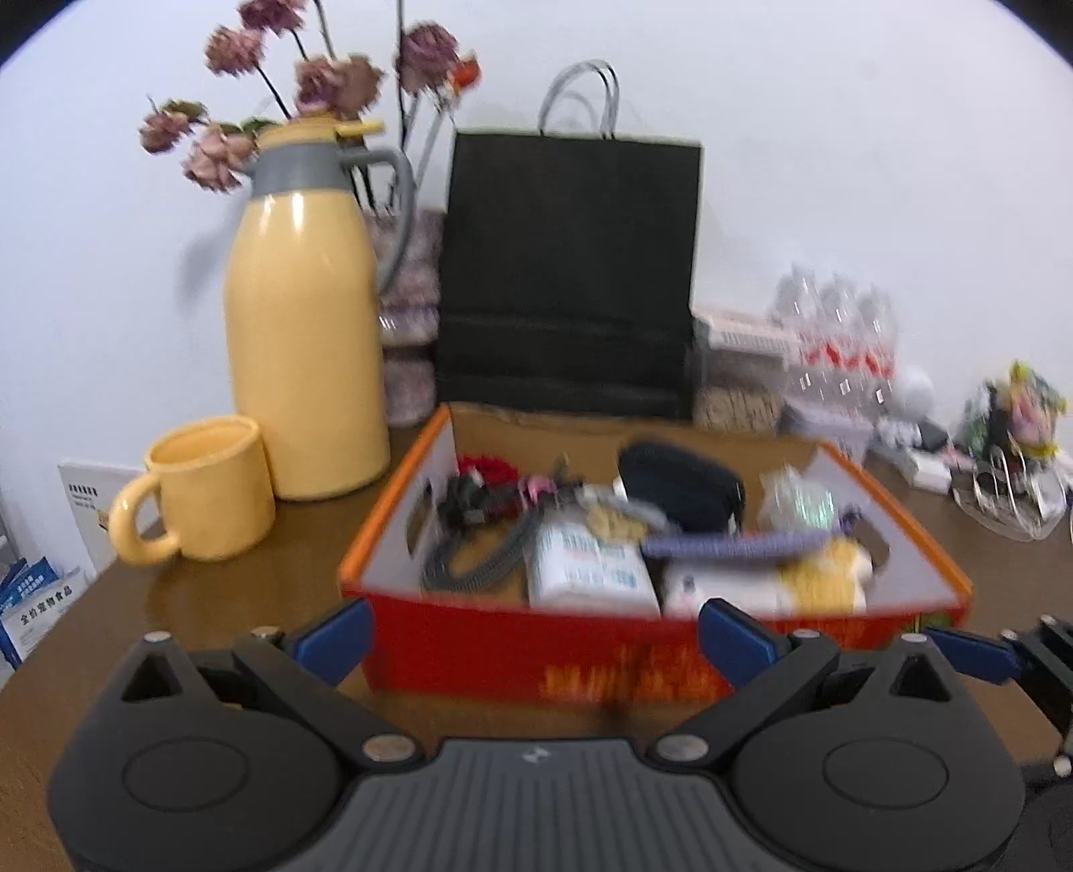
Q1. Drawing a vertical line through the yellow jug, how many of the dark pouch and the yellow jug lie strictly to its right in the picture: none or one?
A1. One

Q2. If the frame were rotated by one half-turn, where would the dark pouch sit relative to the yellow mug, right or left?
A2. Left

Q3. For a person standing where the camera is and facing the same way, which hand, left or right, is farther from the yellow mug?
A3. Right

